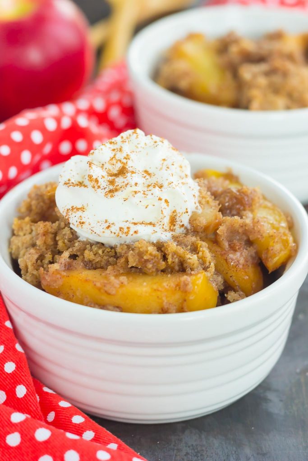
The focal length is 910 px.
Let's figure out how wide the whipped cream swirl @ (127, 190) is. (in cm) Digits only.

4.8

Let me know the length of the baked apple slice @ (132, 290). (in cm) Digits only.

5.5

how far is it the whipped cream swirl @ (127, 190) to the baked apple slice @ (132, 290)
(in cm) Digits only.

3.9

